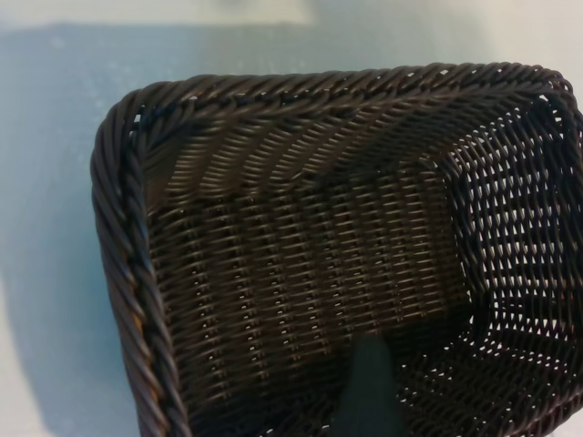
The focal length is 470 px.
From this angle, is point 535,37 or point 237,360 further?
point 535,37

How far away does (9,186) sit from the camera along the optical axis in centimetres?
18.6

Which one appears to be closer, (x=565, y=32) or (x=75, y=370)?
(x=75, y=370)

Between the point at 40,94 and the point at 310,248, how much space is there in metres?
0.13

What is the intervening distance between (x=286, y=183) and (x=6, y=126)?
0.377 feet

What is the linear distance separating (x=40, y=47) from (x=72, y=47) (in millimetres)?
12

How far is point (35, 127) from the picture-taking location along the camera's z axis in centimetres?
18.9

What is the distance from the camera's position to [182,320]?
0.20m

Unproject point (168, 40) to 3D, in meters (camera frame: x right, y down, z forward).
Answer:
(-0.057, -0.073, 0.210)

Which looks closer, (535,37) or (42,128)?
(42,128)

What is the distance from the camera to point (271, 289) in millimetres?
217

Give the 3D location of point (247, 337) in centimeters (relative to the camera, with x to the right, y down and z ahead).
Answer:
(-2.2, 5.9, 21.1)

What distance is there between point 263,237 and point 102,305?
0.07m

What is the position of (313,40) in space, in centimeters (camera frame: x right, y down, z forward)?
(0.8, -8.5, 24.2)

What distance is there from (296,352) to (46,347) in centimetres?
10.6

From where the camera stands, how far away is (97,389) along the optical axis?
201 mm

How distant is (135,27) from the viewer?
0.20 m

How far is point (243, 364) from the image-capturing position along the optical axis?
0.687 ft

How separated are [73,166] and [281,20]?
0.12 metres

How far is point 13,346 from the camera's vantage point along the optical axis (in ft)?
0.62

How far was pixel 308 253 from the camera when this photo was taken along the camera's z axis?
227 millimetres
